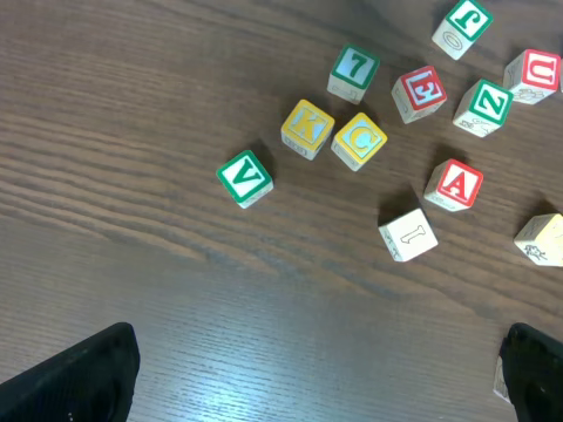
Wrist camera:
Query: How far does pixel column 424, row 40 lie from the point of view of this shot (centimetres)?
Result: Its depth is about 31.7 centimetres.
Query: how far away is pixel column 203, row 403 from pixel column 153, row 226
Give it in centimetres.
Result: approx 14.0 centimetres
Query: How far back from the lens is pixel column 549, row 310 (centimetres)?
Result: It's about 29.0 centimetres away.
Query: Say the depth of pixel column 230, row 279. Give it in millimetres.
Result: Somewhere near 300 millimetres.
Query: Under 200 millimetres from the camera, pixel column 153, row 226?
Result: no
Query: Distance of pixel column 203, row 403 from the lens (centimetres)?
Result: About 29.1 centimetres from the camera.
